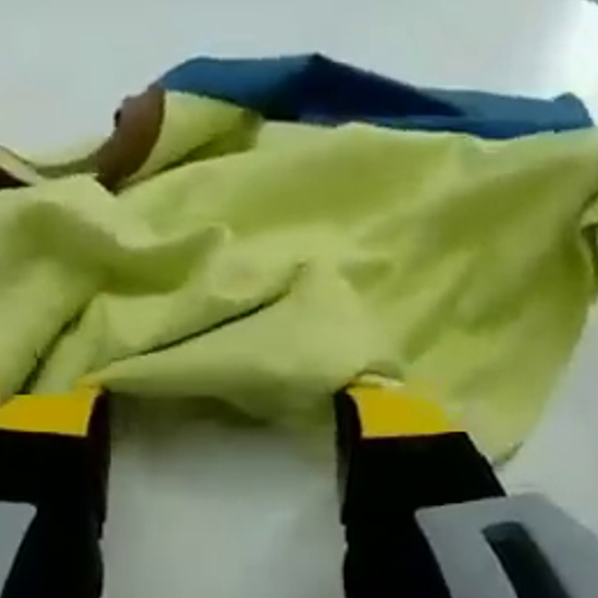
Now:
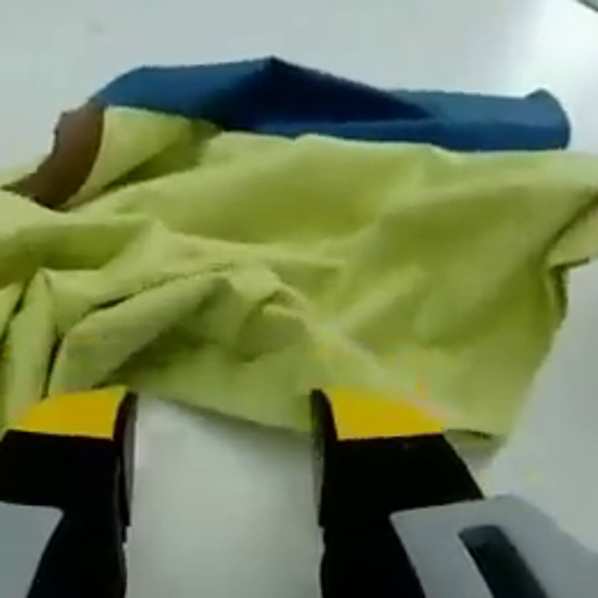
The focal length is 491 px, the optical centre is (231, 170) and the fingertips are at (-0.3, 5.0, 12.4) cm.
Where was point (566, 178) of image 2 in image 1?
[593, 148]
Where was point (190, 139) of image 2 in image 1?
[242, 126]
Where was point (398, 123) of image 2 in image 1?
[435, 118]
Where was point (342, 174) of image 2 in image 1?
[383, 161]
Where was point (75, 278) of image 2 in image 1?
[129, 253]
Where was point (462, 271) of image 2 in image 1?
[491, 243]
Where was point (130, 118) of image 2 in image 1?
[188, 104]
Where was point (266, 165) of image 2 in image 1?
[312, 150]
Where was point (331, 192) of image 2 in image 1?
[372, 178]
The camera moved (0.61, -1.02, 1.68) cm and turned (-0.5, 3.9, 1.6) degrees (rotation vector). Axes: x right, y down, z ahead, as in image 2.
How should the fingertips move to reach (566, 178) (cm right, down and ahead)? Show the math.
Same point in image 1: (593, 148)
Lens distortion: too large to triangulate
Depth by eye ≈ 14.9 cm
Right of the camera ≈ 12.3 cm
Down from the camera ≈ 0.3 cm
Offset = (right, down, depth) − fingertips = (12.3, 0.3, 14.9) − (-0.3, 5.0, 12.4) = (12.6, -4.7, 2.5) cm
Between the fingers? no
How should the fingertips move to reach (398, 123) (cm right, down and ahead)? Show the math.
Same point in image 1: (435, 118)
Lens distortion: too large to triangulate
Depth by eye ≈ 30.7 cm
Right of the camera ≈ 10.9 cm
Down from the camera ≈ -3.1 cm
Offset = (right, down, depth) − fingertips = (10.9, -3.1, 30.7) − (-0.3, 5.0, 12.4) = (11.2, -8.1, 18.3) cm
Between the fingers? no
